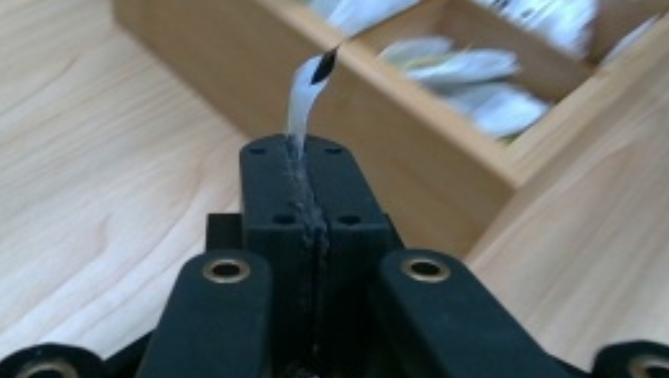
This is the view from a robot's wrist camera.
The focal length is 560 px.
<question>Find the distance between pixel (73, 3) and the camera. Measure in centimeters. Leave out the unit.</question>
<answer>30.5</answer>
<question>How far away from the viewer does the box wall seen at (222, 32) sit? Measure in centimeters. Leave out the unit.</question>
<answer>24.3</answer>
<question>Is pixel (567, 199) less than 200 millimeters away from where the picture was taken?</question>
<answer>Nope</answer>
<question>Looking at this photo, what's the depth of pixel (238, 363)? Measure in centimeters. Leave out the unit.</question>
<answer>6.0</answer>
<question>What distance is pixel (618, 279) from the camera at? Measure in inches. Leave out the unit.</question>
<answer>10.5</answer>
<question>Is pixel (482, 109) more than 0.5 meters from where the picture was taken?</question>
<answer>Nope</answer>
